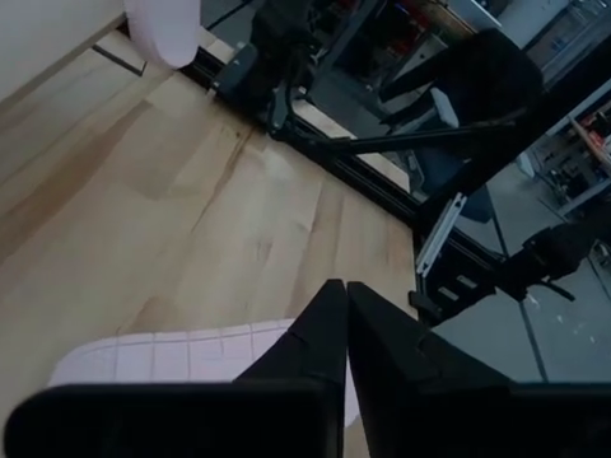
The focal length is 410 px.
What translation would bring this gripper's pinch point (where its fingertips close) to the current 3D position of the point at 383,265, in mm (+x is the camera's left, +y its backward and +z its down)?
(-110, -525, 36)

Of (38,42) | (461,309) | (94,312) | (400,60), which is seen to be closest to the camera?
(38,42)

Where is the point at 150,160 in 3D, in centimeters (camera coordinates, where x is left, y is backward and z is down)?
(18.1, -48.4, -8.0)

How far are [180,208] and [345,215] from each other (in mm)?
282

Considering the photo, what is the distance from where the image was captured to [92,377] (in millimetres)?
279

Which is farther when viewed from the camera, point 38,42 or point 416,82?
point 416,82

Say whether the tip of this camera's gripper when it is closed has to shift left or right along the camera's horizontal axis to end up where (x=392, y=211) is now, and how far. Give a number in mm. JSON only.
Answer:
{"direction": "right", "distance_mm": 148}

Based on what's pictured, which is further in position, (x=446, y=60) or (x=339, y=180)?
(x=446, y=60)

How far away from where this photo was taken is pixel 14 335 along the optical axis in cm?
29.7

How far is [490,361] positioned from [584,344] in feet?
5.11

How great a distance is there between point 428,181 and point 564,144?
4.12m

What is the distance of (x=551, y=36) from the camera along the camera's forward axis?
4.10m

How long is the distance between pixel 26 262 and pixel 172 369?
0.506 feet

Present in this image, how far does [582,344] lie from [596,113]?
3.15 metres

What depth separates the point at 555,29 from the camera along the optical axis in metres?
4.08

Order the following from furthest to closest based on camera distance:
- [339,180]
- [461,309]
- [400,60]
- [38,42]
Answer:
1. [400,60]
2. [461,309]
3. [339,180]
4. [38,42]

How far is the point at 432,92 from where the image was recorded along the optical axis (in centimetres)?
206.2

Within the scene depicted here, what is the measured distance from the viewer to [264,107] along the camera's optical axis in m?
0.66

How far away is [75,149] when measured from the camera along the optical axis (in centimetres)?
43.1

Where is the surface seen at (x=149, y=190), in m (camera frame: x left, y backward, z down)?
(0.172, -0.456, -0.043)

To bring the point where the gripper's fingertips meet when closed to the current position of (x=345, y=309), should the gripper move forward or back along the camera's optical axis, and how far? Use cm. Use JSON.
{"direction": "back", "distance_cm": 2.2}

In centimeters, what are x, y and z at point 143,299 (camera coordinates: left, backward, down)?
(14.7, -37.2, 6.4)

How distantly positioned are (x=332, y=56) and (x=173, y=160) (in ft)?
7.97

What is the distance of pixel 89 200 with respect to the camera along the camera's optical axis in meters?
0.40

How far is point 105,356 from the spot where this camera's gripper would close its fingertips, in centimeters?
24.6

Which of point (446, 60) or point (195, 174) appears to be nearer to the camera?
point (195, 174)

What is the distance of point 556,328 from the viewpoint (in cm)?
315.9
